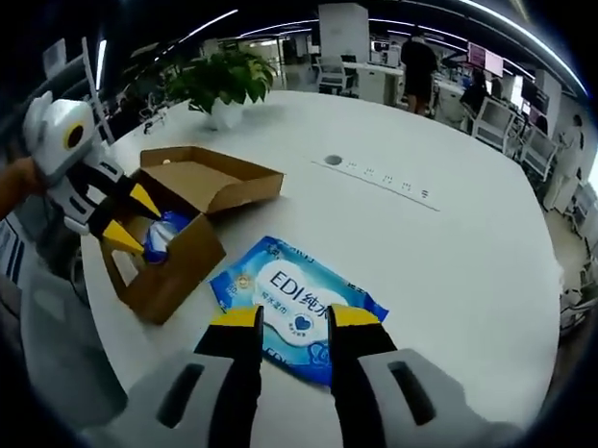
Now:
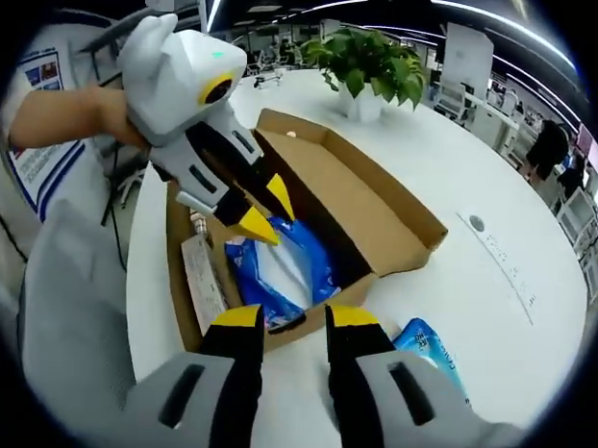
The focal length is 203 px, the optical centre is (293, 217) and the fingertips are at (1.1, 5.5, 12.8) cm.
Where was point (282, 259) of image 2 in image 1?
[166, 237]
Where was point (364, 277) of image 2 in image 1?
[195, 219]
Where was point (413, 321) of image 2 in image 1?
[262, 240]
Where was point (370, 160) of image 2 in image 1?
[220, 154]
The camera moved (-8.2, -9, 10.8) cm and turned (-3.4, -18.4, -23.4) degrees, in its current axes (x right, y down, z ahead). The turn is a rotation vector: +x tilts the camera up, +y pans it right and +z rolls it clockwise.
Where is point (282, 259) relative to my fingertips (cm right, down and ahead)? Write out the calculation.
Match in image 1: (166, 237)
Lens distortion: too large to triangulate
Depth ≈ 20.0 cm
Right of the camera = (x - centre x) * depth / focal length = (282 - 293) * 20.0 / 203 = -1.1 cm
Down from the camera = (y - centre y) * depth / focal length = (259 - 217) * 20.0 / 203 = 4.1 cm
From the fingertips = (right, down, depth) - fingertips = (-1.1, 4.1, 20.0) - (1.1, 5.5, 12.8) = (-2.2, -1.4, 7.2) cm
If I closed now, would that point be between the fingertips? no
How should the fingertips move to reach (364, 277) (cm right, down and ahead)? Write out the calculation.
Match in image 1: (195, 219)
Lens distortion: too large to triangulate
Depth ≈ 14.1 cm
Right of the camera ≈ 5.3 cm
Down from the camera ≈ 4.5 cm
From the fingertips = (right, down, depth) - fingertips = (5.3, 4.5, 14.1) - (1.1, 5.5, 12.8) = (4.2, -1.0, 1.3) cm
If I closed now, would that point be between the fingertips? maybe
